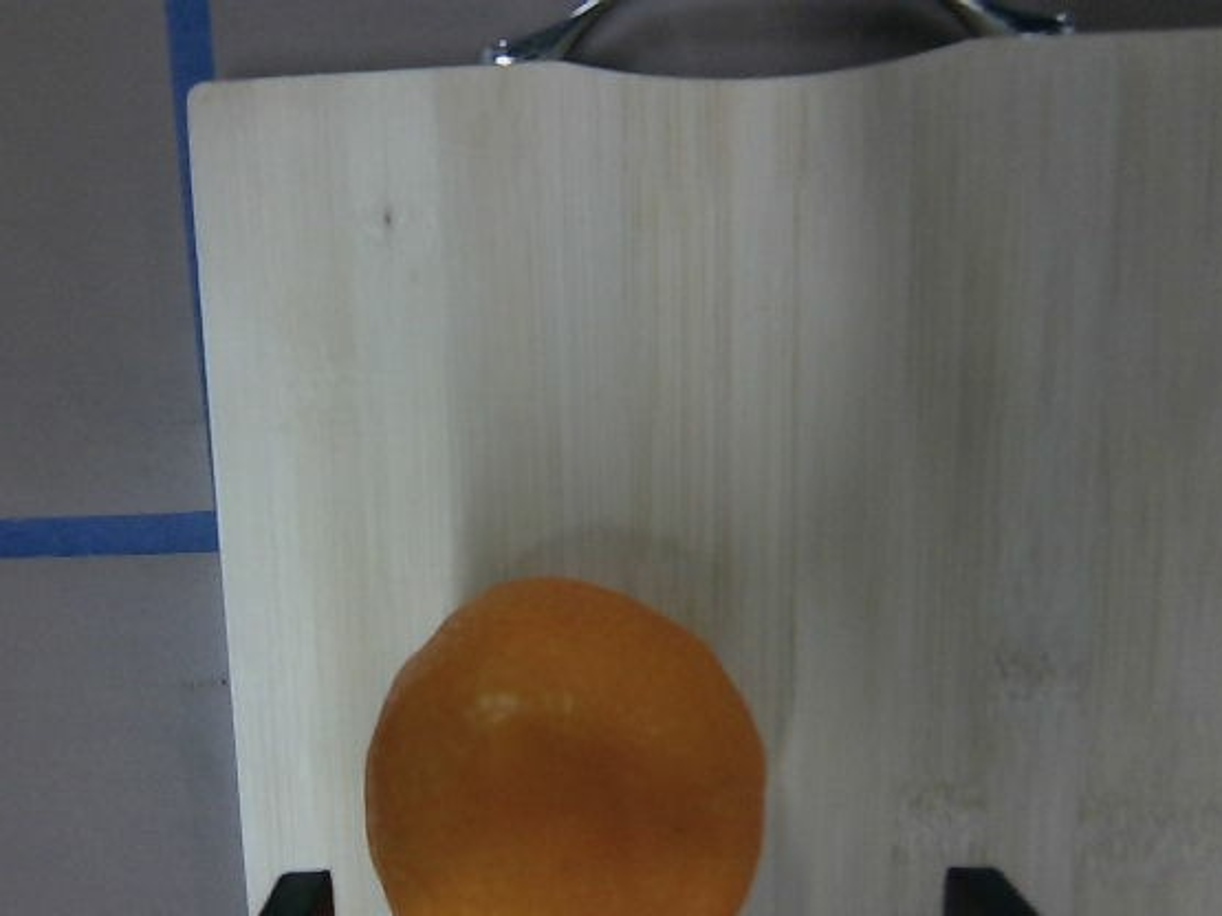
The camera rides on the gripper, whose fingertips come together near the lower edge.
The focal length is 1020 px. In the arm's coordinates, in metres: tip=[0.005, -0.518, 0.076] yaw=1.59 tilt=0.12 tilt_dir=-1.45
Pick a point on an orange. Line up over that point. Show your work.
Orange: at (569, 760)
Spot straight below the gripper: (631, 896)
Offset right in the picture: about -0.010 m
Offset up in the picture: about 0.021 m
Picture right, in the arm's axes = (cos(yaw), sin(yaw)) = (cos(1.59), sin(1.59)) = (-0.019, 1.000)
Picture up, in the arm's axes = (-sin(yaw), cos(yaw)) = (-1.000, -0.019)
Move = offset right * picture right + offset up * picture up = -0.010 * (-0.019, 1.000) + 0.021 * (-1.000, -0.019) = (-0.021, -0.010) m
Target = tip + move = (0.005, -0.518) + (-0.021, -0.010) = (-0.016, -0.528) m
Distance to move = sqrt((-0.021)^2 + (-0.010)^2) = 0.023 m
Already lined up (within 0.02 m)? 0.023 >= 0.02, so no
